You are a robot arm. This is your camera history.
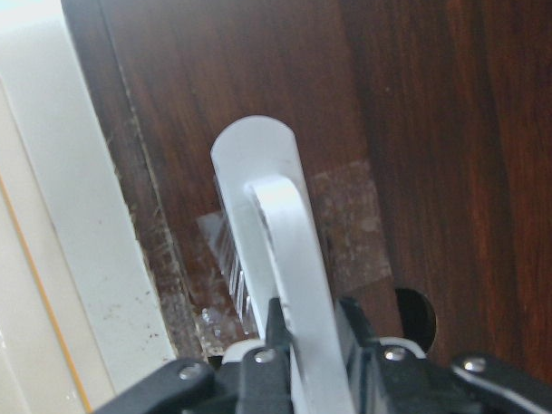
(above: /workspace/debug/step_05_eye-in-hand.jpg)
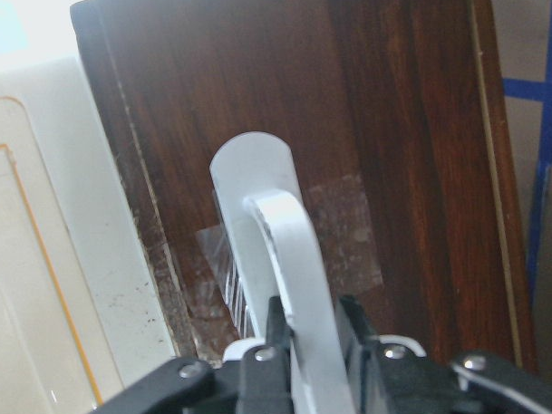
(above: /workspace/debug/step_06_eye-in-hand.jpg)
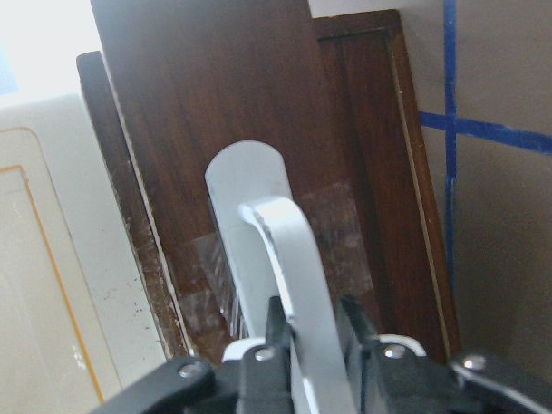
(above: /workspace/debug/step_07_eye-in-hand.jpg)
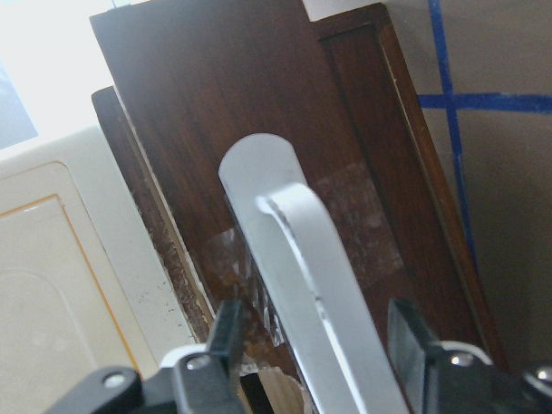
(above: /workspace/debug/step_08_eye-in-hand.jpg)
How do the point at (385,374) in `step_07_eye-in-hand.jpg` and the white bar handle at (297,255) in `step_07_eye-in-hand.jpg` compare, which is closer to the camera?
The point at (385,374) in `step_07_eye-in-hand.jpg`.
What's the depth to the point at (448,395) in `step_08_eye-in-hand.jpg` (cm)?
8.3 cm.
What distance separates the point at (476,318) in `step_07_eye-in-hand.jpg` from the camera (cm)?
29.2 cm.
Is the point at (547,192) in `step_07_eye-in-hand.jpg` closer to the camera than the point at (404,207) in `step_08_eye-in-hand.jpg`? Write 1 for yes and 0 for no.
1
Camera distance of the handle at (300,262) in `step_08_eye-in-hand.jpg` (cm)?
12.7 cm.
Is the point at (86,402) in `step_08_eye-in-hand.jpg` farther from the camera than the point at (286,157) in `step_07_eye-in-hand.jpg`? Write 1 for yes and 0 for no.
0
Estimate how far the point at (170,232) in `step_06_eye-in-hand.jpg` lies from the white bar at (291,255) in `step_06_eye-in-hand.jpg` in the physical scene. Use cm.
8.8 cm.
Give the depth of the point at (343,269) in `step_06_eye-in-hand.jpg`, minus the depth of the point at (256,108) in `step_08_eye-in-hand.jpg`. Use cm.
7.2 cm.
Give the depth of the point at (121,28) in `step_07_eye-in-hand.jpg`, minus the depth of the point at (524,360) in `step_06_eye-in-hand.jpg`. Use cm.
-10.8 cm.
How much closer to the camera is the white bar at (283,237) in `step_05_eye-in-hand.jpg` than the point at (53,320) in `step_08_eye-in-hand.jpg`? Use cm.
12.6 cm.
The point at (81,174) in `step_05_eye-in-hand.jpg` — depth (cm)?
16.4 cm.
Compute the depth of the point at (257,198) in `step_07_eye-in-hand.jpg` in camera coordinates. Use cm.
16.1 cm.
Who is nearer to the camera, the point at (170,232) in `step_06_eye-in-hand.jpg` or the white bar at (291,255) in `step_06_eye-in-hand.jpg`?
The white bar at (291,255) in `step_06_eye-in-hand.jpg`.
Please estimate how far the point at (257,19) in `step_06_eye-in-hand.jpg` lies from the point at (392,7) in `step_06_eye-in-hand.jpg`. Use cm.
6.7 cm.
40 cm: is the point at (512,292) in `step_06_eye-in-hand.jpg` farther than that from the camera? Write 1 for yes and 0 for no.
0
